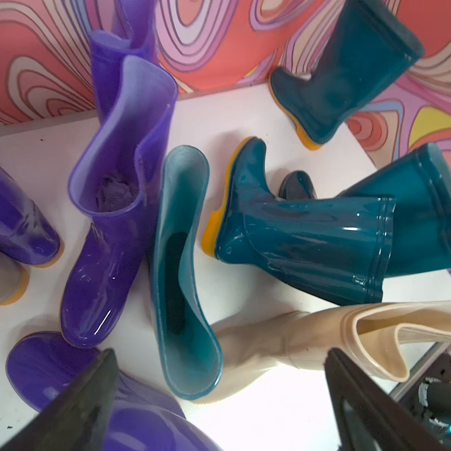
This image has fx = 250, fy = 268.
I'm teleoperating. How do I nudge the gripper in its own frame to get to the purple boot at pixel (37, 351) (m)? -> 0.233 m left; 0.195 m down; 0.155 m forward
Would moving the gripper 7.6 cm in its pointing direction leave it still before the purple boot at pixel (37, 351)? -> Yes
